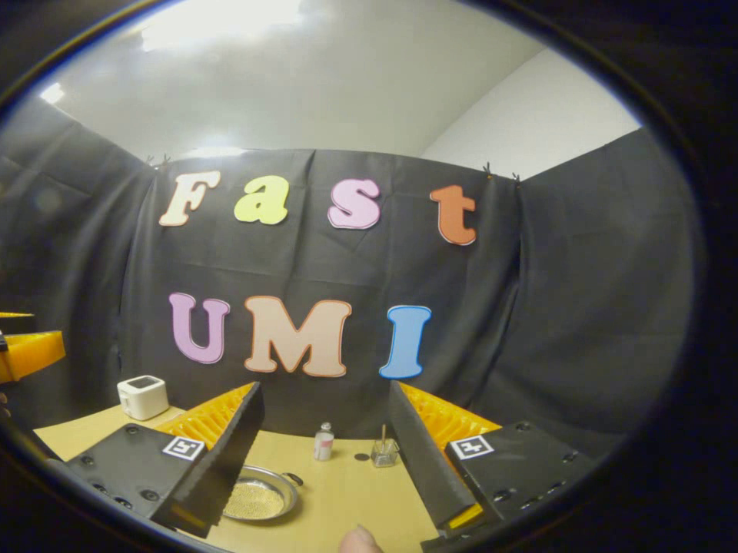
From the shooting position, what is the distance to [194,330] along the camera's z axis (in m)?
0.750

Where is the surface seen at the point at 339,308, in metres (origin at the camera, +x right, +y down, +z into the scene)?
(-0.106, 0.132, 0.883)

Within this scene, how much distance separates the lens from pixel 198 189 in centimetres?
90.0

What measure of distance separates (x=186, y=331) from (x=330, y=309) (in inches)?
23.03

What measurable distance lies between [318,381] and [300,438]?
0.322 metres

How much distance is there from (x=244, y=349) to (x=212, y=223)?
614 millimetres

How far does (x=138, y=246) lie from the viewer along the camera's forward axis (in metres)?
0.836

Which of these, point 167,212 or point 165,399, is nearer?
point 165,399

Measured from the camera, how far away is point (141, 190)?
89.9cm

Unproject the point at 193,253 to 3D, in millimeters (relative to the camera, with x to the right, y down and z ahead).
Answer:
(-713, -113, 822)

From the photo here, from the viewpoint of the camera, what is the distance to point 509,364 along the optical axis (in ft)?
2.682

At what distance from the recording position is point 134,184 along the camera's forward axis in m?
0.843

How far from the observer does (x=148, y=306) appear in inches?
29.76

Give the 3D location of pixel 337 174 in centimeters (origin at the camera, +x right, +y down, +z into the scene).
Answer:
(-12.9, -52.6, 102.8)

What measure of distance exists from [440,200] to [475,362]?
0.795m

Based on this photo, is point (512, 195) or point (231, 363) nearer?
point (231, 363)

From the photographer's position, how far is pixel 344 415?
0.809 m

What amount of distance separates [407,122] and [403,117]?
8.8cm

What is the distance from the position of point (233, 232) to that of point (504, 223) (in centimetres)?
120.5

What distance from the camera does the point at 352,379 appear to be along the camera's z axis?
0.839 m
